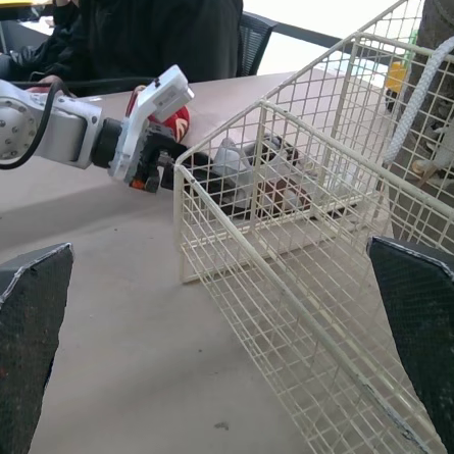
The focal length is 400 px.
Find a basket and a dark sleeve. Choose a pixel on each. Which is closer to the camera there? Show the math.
Basket: pixel (272, 232), depth ≈ 38.0 cm
Dark sleeve: pixel (200, 4), depth ≈ 78.2 cm
Comparison: 38.0 < 78.2
Answer: basket
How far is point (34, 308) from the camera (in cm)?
7.8
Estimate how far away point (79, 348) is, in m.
0.271
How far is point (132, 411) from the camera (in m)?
0.237
